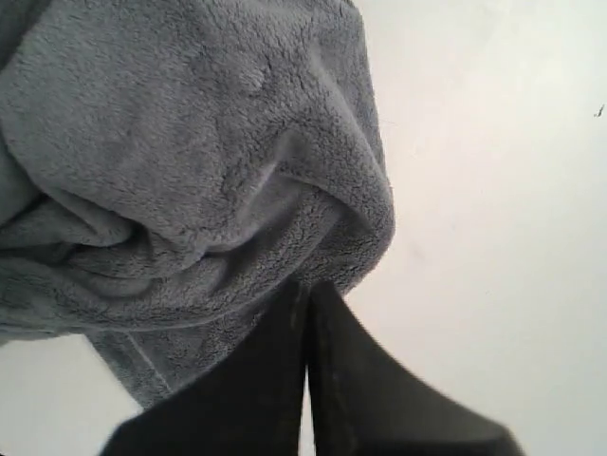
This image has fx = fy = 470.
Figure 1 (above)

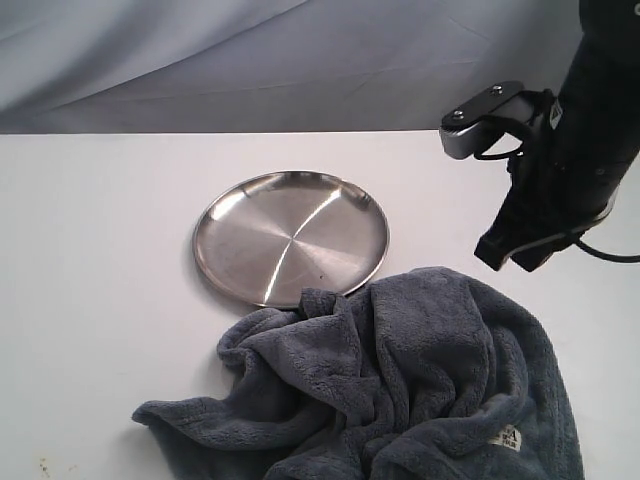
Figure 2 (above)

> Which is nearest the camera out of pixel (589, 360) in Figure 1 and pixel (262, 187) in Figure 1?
Pixel (262, 187) in Figure 1
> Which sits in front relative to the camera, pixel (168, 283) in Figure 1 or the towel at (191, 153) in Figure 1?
The towel at (191, 153) in Figure 1
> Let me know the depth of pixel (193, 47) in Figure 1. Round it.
17 cm
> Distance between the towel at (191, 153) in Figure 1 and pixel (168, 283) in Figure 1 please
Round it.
9 cm
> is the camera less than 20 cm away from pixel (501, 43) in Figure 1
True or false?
False
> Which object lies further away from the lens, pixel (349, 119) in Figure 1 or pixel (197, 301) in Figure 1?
Pixel (197, 301) in Figure 1
